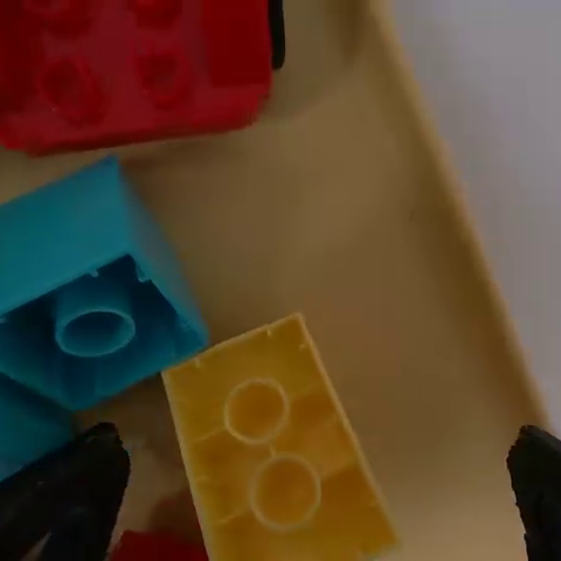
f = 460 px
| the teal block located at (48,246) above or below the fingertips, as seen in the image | above |
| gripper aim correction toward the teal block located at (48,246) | 4.5 centimetres to the left and 4.5 centimetres up |
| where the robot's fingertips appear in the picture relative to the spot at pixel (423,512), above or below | above |
